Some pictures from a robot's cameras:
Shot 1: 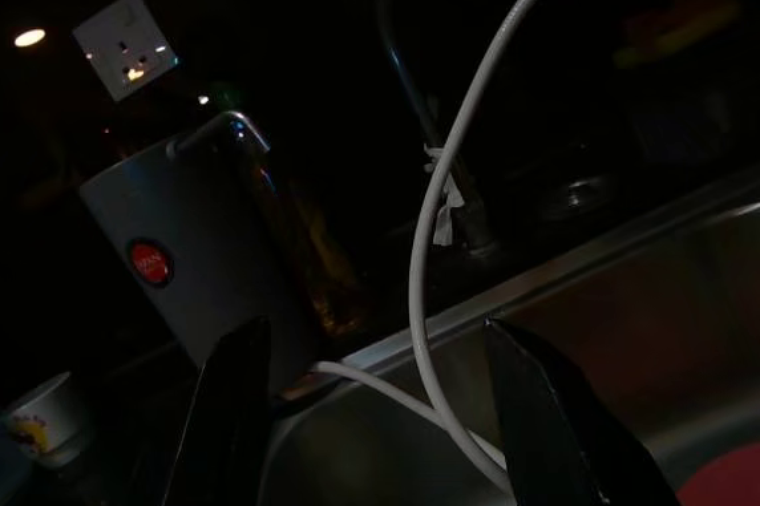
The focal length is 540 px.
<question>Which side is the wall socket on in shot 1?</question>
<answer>left</answer>
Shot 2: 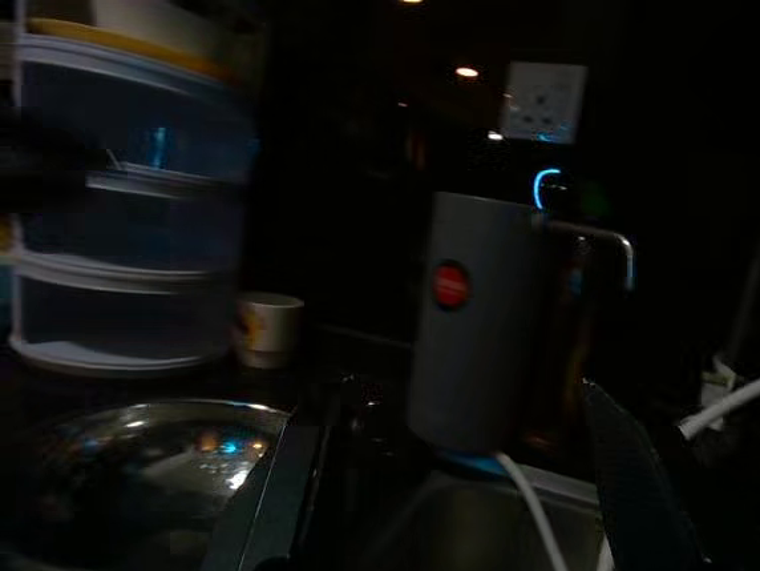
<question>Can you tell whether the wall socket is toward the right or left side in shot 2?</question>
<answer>right</answer>
